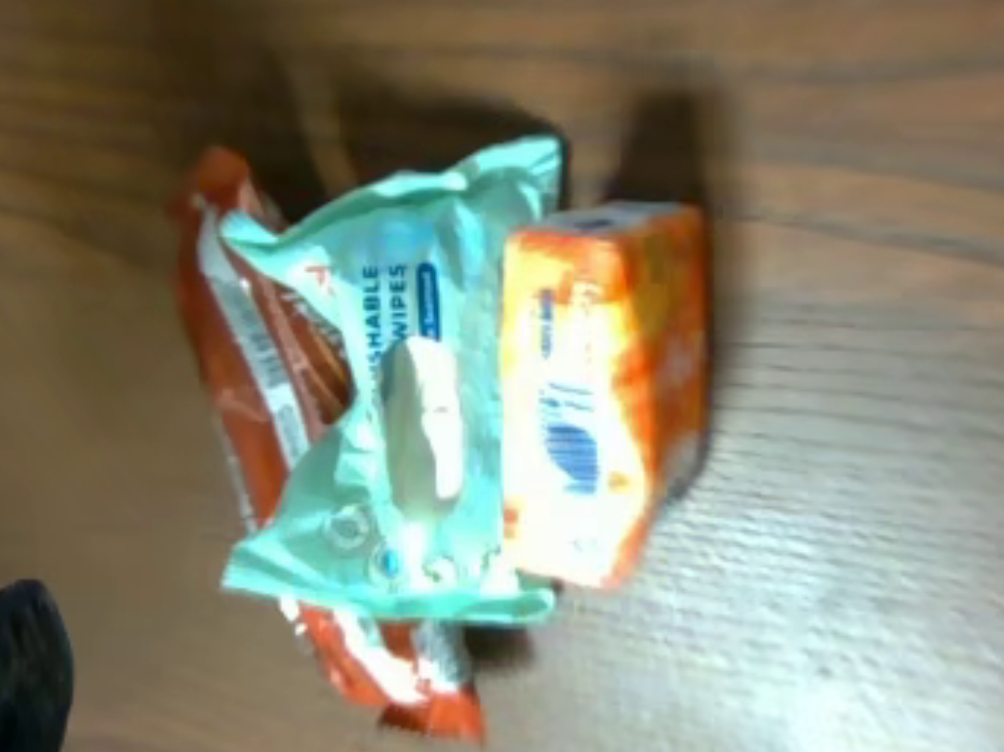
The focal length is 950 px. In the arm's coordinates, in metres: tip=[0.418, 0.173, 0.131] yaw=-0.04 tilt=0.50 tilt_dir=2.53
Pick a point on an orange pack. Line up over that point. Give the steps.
Orange pack: at (601, 267)
Going straight down, the gripper lands at: (775, 350)
Gap right in the picture ≈ -0.024 m
Gap up in the picture ≈ 0.025 m
Picture right, in the arm's axes = (cos(yaw), sin(yaw)) = (cos(-0.04), sin(-0.04)) = (0.999, -0.040)
Picture up, in the arm's axes = (-sin(yaw), cos(yaw)) = (0.040, 0.999)
Move = gap right × picture right + gap up × picture up = -0.024 × (0.999, -0.040) + 0.025 × (0.040, 0.999) = (-0.023, 0.026) m
Target = tip + move = (0.418, 0.173) + (-0.023, 0.026) = (0.395, 0.199) m
Distance to move = √((-0.023)² + 0.026²) = 0.035 m
Already lined up (within 0.02 m)? 0.035 ≥ 0.02, so no
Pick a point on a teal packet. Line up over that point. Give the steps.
Teal packet: at (373, 545)
Going straight down, the gripper lands at: (775, 350)
Gap right in the picture ≈ -0.088 m
Gap up in the picture ≈ -0.051 m
Picture right, in the arm's axes = (cos(yaw), sin(yaw)) = (cos(-0.04), sin(-0.04)) = (0.999, -0.040)
Picture up, in the arm's axes = (-sin(yaw), cos(yaw)) = (0.040, 0.999)
Move = gap right × picture right + gap up × picture up = -0.088 × (0.999, -0.040) + (-0.051) × (0.040, 0.999) = (-0.090, -0.047) m
Target = tip + move = (0.418, 0.173) + (-0.090, -0.047) = (0.328, 0.126) m
Distance to move = √((-0.090)² + (-0.047)²) = 0.102 m
Already lined up (within 0.02 m)? 0.102 ≥ 0.02, so no
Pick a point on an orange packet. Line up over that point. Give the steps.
Orange packet: at (270, 352)
Going straight down, the gripper lands at: (775, 350)
Gap right in the picture ≈ -0.130 m
Gap up in the picture ≈ -0.009 m
Picture right, in the arm's axes = (cos(yaw), sin(yaw)) = (cos(-0.04), sin(-0.04)) = (0.999, -0.040)
Picture up, in the arm's axes = (-sin(yaw), cos(yaw)) = (0.040, 0.999)
Move = gap right × picture right + gap up × picture up = -0.130 × (0.999, -0.040) + (-0.009) × (0.040, 0.999) = (-0.130, -0.004) m
Target = tip + move = (0.418, 0.173) + (-0.130, -0.004) = (0.288, 0.169) m
Distance to move = √((-0.130)² + (-0.004)²) = 0.130 m
Already lined up (within 0.02 m)? 0.130 ≥ 0.02, so no
